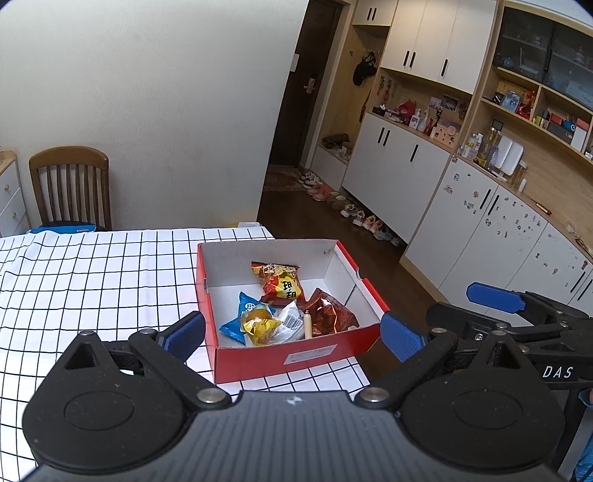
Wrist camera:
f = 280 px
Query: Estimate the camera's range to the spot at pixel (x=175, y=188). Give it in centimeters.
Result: 124.2 cm.
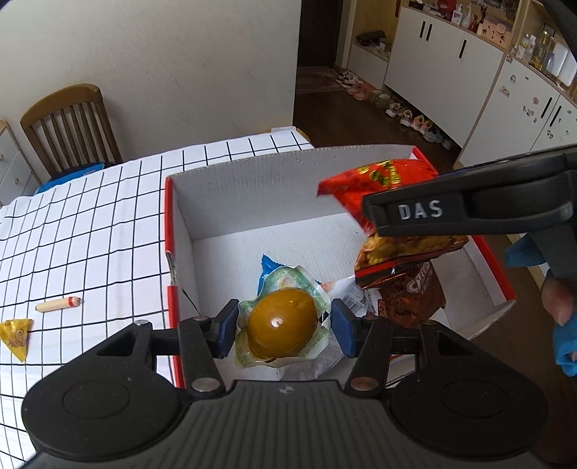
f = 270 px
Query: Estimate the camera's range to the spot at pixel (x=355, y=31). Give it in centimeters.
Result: 207.1 cm.
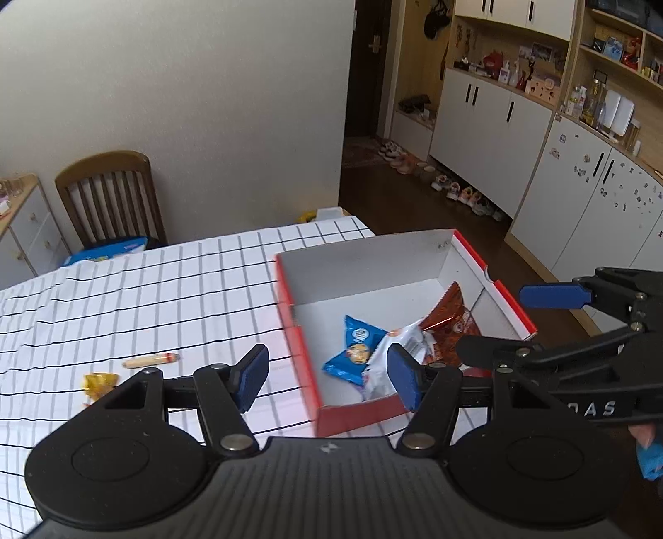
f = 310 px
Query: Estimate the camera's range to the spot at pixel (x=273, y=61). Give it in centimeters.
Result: 90.9 cm.
